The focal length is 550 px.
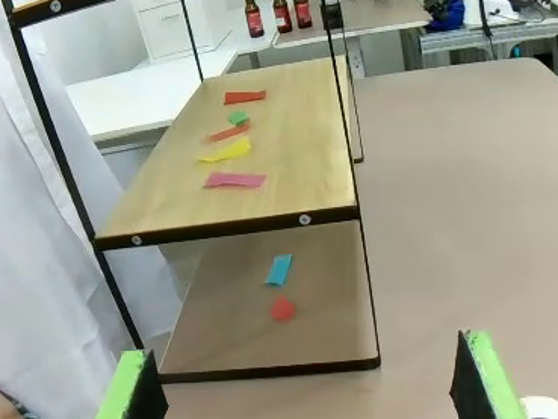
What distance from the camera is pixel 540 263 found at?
51.3 cm

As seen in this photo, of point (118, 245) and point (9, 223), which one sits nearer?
point (118, 245)

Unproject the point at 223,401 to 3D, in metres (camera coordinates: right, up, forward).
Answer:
(-0.047, -0.165, 0.451)

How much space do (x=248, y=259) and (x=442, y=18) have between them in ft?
5.58

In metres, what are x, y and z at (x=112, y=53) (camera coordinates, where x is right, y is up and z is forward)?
(-0.785, 0.732, 2.447)

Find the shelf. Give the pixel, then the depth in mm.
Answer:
(277,142), 489 mm

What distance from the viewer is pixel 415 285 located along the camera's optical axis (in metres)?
0.53

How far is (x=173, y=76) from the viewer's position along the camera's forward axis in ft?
4.93

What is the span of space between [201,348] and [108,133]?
0.80m

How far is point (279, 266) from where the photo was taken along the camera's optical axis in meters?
0.60

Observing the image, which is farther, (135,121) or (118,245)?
(135,121)

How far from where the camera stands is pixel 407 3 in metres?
2.21

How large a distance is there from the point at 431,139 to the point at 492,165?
0.415 ft

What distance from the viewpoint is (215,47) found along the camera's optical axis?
209.4 centimetres

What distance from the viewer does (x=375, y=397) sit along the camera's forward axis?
421 millimetres

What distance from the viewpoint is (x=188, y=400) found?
1.505 ft

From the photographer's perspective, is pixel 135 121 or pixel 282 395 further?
pixel 135 121

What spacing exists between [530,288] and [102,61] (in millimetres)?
2264
